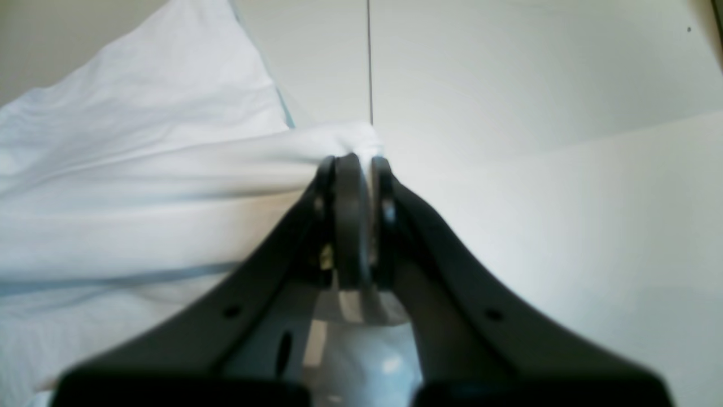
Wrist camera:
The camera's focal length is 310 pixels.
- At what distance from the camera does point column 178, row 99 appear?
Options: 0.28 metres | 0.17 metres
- 0.17 metres
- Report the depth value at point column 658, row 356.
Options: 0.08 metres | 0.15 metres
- 0.15 metres
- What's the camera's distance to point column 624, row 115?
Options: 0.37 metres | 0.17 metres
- 0.17 metres
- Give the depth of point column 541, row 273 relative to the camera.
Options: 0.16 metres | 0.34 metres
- 0.16 metres
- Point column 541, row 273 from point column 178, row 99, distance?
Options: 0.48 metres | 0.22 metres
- 0.22 metres
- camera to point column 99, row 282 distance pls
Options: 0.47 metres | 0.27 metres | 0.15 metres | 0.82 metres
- 0.15 metres
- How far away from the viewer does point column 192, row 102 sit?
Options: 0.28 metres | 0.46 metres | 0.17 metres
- 0.17 metres
